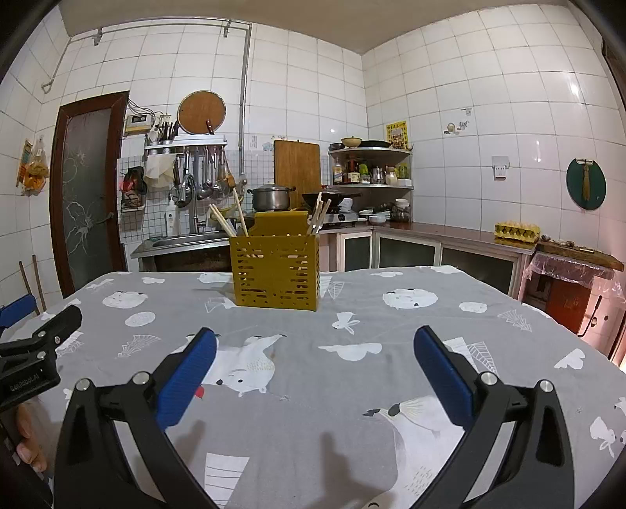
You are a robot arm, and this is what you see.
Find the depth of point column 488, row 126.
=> 123.8 centimetres
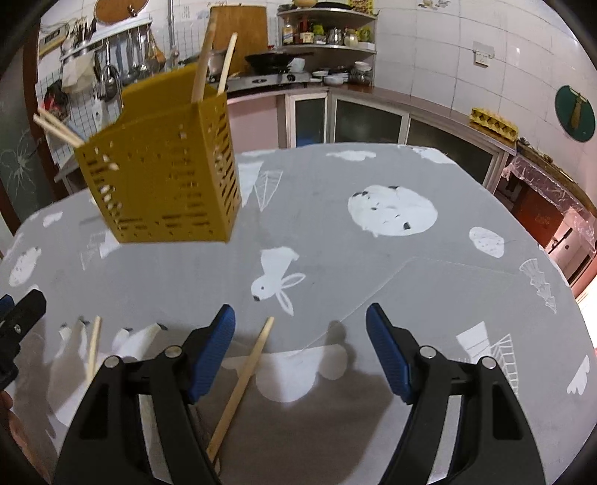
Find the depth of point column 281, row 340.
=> 14.5 centimetres
